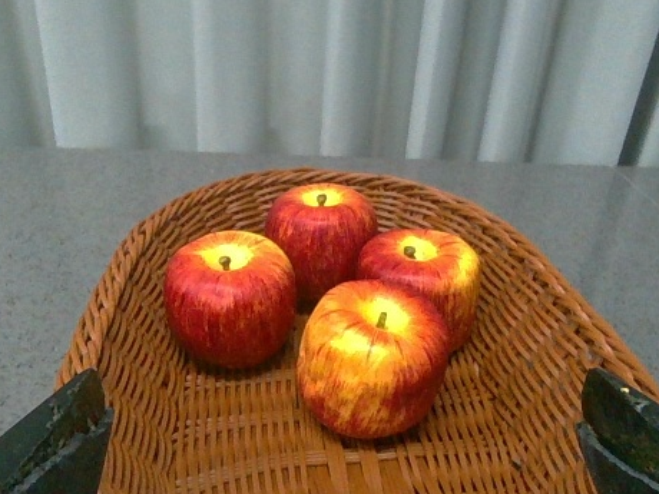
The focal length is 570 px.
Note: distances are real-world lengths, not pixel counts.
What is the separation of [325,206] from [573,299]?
14.1 cm

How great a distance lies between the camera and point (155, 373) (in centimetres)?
27.8

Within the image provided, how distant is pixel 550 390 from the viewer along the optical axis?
27.5cm

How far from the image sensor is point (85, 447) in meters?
0.08

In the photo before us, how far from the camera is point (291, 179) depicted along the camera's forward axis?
41.4 cm

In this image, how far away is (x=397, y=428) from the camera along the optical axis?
259mm

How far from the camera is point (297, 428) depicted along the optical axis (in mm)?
276

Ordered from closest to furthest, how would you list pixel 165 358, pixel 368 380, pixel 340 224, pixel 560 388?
1. pixel 368 380
2. pixel 560 388
3. pixel 165 358
4. pixel 340 224

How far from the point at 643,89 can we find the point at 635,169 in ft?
0.29

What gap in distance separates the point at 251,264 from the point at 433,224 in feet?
0.50

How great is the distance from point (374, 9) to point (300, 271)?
0.39 m

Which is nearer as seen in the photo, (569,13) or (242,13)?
(242,13)

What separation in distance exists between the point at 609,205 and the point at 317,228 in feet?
1.21

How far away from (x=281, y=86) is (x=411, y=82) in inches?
5.78

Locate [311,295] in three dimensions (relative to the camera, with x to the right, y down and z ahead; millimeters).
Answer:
(-11, 29, 344)

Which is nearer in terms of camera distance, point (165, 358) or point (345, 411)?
point (345, 411)

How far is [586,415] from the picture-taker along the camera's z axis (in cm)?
10.1

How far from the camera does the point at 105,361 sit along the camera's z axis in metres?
0.24

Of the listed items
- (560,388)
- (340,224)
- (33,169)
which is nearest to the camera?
(560,388)

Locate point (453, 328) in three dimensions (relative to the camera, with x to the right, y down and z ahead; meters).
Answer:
(0.064, 0.043, 0.305)

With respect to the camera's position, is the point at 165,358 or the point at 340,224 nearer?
the point at 165,358

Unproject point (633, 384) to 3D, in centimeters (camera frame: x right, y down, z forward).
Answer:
(12.2, 5.6, 23.8)

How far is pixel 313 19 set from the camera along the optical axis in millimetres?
614
